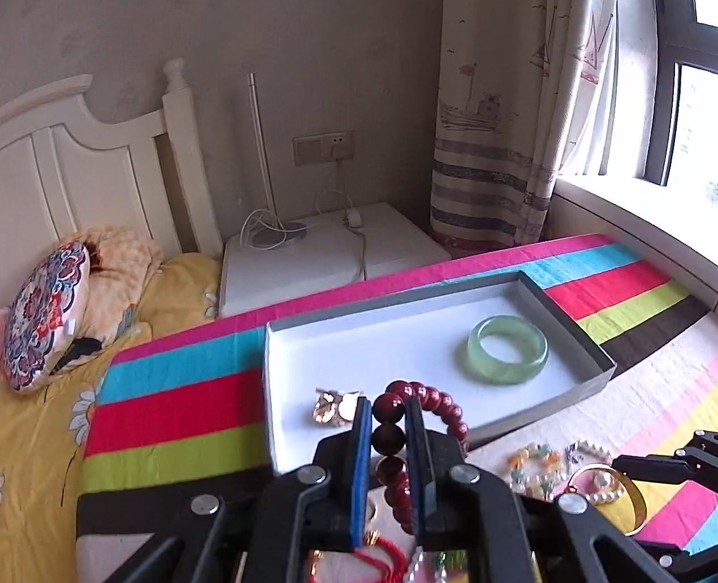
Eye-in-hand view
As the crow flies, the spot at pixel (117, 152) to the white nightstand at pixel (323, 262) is 0.666 meters.
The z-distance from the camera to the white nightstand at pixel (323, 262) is 0.788 meters.
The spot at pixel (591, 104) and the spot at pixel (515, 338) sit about 0.564 meters from each other.
